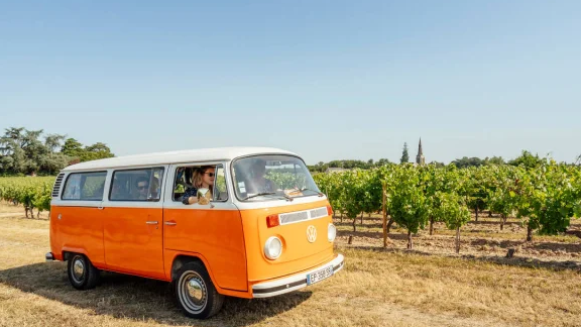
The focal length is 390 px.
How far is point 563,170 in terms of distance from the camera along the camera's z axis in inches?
756

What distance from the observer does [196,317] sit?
231 inches

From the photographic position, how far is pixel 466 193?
21462 mm

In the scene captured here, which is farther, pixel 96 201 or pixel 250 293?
pixel 96 201

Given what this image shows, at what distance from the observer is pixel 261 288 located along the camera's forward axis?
505 centimetres

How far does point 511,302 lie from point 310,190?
3.71 m

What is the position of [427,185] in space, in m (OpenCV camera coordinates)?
(5.83, 0.93, 16.54)

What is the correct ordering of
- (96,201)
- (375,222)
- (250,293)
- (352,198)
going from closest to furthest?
(250,293) → (96,201) → (352,198) → (375,222)

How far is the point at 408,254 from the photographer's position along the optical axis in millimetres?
10529

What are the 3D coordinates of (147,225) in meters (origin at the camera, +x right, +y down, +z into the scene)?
(-2.29, 1.00, 6.29)

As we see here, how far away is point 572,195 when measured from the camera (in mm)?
10677

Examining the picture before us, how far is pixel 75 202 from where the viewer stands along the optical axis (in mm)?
7729

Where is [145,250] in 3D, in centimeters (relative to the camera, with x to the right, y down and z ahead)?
(-233, 141, 632)

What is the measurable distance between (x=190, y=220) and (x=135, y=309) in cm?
205

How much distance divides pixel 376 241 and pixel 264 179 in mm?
9546

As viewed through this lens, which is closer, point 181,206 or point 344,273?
point 181,206

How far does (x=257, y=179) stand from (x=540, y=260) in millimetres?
8213

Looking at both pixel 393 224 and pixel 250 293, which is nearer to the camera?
pixel 250 293

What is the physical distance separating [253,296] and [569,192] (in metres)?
10.0

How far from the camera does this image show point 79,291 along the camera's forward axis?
7.71 m

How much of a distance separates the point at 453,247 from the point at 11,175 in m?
91.4

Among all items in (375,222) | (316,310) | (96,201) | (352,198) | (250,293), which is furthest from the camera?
(375,222)

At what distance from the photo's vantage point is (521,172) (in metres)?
21.0
